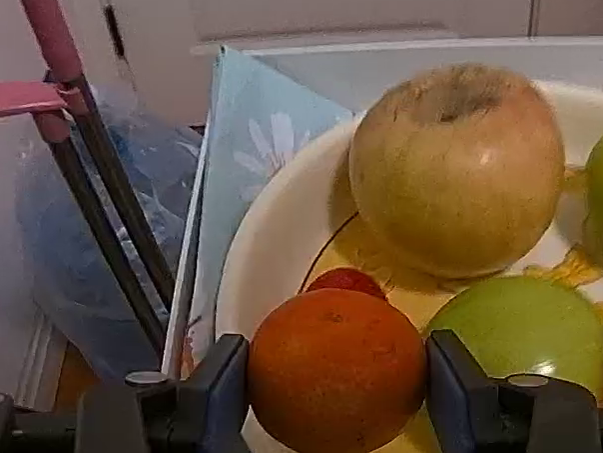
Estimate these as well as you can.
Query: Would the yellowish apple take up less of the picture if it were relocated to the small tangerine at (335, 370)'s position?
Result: No
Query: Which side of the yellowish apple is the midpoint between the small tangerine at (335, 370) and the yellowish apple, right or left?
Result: Left
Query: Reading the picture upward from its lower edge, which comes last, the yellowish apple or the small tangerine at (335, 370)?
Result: The yellowish apple
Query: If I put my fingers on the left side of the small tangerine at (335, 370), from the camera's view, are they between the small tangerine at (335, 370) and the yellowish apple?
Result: No
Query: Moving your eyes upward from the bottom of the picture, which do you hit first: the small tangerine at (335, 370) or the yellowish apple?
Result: The small tangerine
